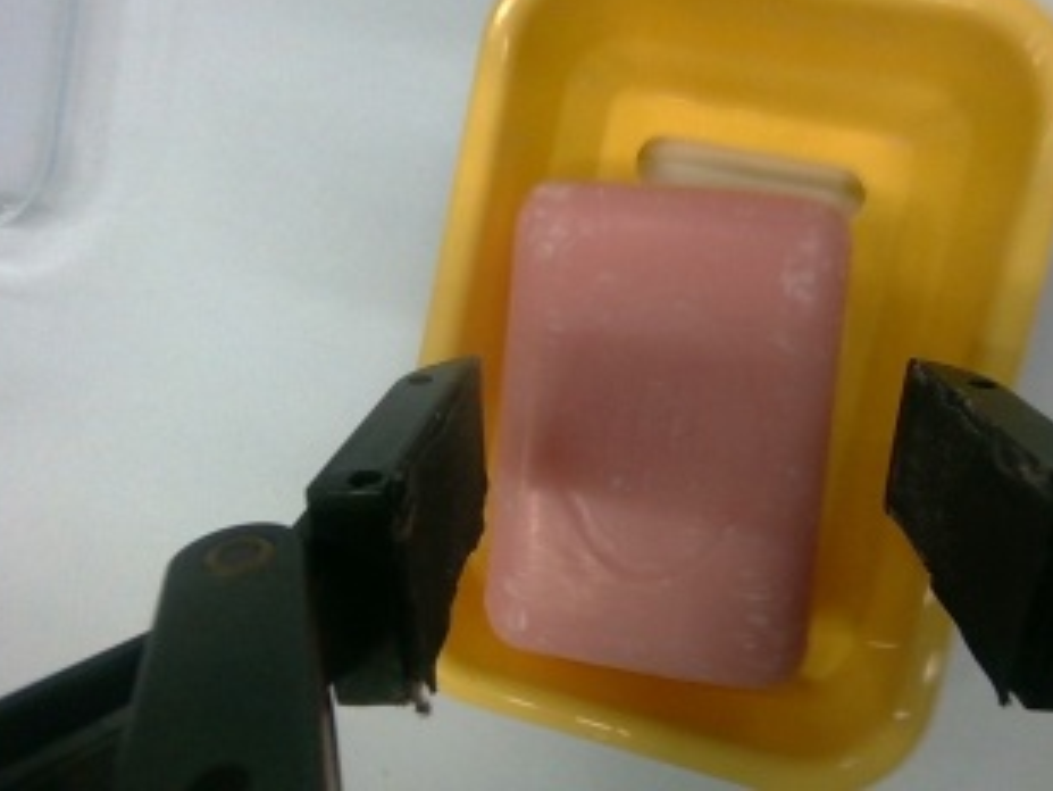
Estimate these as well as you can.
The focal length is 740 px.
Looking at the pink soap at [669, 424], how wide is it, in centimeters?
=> Something like 4.2cm.
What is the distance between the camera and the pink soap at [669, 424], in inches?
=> Depth: 3.7in.
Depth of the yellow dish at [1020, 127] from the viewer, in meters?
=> Somewhere near 0.109m.
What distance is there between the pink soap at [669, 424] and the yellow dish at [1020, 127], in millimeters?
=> approx 70mm
